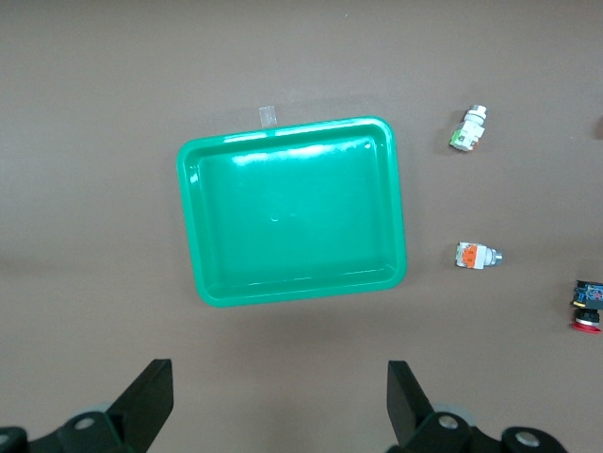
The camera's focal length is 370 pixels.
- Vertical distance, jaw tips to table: 44 centimetres
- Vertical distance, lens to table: 59 centimetres
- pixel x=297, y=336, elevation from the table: 0 centimetres
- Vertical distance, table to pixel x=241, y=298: 4 centimetres
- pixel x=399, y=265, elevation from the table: 3 centimetres
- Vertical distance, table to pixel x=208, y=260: 2 centimetres
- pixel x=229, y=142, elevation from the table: 3 centimetres
